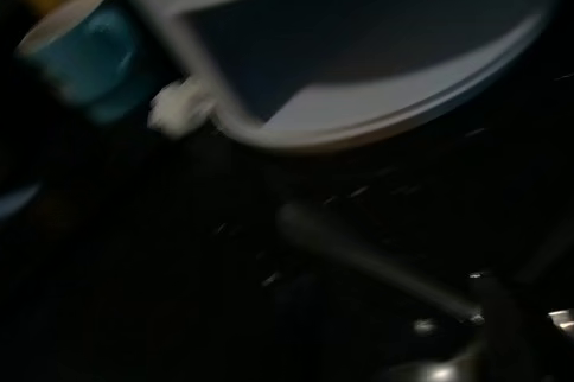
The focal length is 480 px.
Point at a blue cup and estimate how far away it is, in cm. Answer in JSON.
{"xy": [83, 48], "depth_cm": 33.8}
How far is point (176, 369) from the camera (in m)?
0.209
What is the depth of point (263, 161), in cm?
28.7
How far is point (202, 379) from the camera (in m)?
0.200
